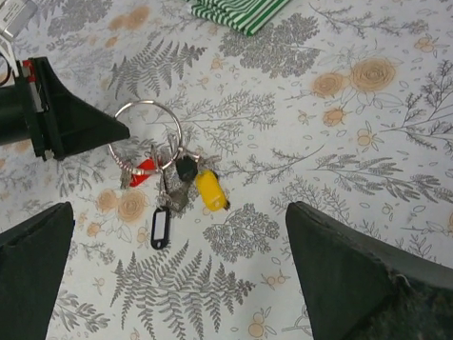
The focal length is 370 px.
What forward distance along the gripper's axis separates the fingertips from the black tag at (161,223)? Reply in plain English.

Still 12.8 centimetres.

What forward distance along the gripper's axis separates the fingertips from the yellow-tagged key at (207,183)? Reply in plain English.

Still 15.0 centimetres.

how far left-right is the yellow-tagged key at (207,183) relative to the hand
Reply in plain English.

My estimate is 2.7 centimetres to the right.

